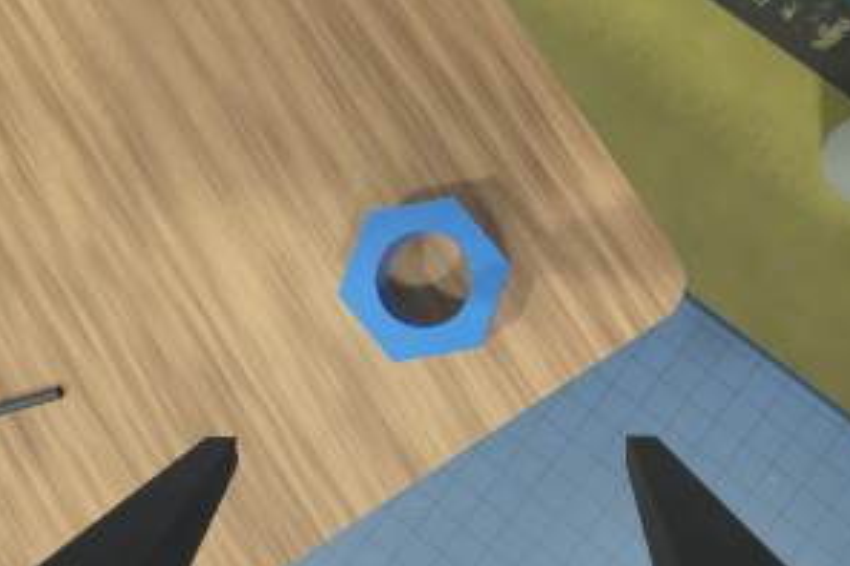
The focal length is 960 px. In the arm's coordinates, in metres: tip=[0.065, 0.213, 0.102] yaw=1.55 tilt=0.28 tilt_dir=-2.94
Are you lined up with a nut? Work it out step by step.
Nut: pixel (377, 291)
Going straight down, the gripper lands at: (472, 383)
Error right in the image ≈ -0.024 m
Error up in the image ≈ 0.025 m
Image right, in the arm's axes = (cos(yaw), sin(yaw)) = (cos(1.55), sin(1.55)) = (0.021, 1.000)
Image up, in the arm's axes = (-sin(yaw), cos(yaw)) = (-1.000, 0.021)
Move = error right × image right + error up × image up = -0.024 × (0.021, 1.000) + 0.025 × (-1.000, 0.021) = (-0.026, -0.023) m
Target = tip + move = (0.065, 0.213) + (-0.026, -0.023) = (0.039, 0.190) m
Distance to move = √((-0.026)² + (-0.023)²) = 0.035 m
Lined up (within 0.02 m)? 0.035 ≥ 0.02, so no
